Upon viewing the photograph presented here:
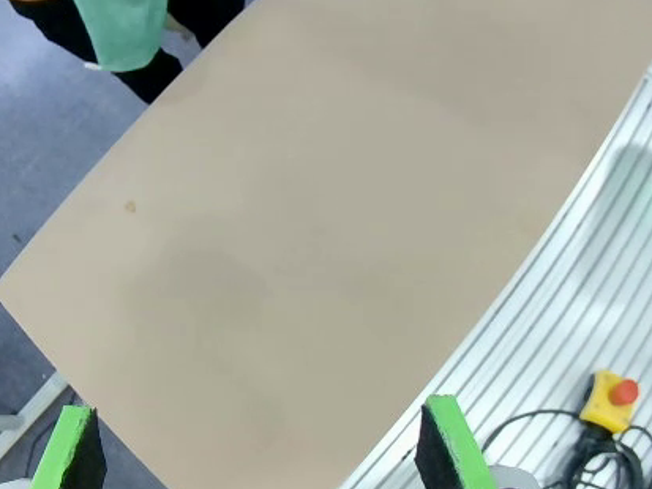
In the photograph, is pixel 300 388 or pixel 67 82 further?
pixel 67 82

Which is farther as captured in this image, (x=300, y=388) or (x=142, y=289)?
(x=142, y=289)

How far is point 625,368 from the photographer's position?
85.0 cm

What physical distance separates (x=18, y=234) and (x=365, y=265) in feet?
5.061

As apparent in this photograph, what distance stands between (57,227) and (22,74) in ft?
5.116

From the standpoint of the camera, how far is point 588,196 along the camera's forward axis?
3.041ft

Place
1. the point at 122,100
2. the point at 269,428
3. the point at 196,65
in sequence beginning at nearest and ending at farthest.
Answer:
the point at 269,428
the point at 196,65
the point at 122,100

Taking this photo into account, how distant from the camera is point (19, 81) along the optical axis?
200.3 cm

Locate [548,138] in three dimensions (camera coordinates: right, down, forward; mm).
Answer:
(338, -160, 814)

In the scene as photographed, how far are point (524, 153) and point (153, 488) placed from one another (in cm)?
142.0

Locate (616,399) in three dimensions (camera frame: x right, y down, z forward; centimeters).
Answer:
(43.5, 22.4, 75.6)

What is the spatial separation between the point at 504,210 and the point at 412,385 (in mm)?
276

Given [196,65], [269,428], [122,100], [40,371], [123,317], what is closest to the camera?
[269,428]

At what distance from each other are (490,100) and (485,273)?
26.9cm

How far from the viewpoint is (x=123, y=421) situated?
75.1cm

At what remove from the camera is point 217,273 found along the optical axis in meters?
0.797

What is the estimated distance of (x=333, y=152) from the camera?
0.832m

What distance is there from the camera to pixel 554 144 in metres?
0.810

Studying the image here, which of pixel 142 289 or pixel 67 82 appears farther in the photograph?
pixel 67 82

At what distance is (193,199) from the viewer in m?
0.830

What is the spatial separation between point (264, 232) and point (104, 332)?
276 mm

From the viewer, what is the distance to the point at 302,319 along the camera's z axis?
77.1cm

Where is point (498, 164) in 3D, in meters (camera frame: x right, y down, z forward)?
(0.252, -0.116, 0.808)
